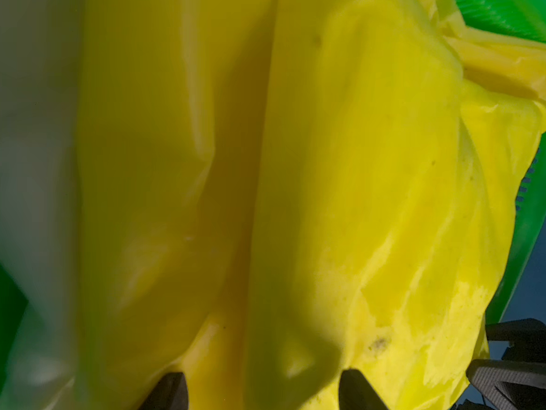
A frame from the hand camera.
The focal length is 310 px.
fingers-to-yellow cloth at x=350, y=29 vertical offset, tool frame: Up 3.3 inches.
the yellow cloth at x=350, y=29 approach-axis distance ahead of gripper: 0.6 inches.
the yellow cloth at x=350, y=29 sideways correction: Right 0.7 inches.
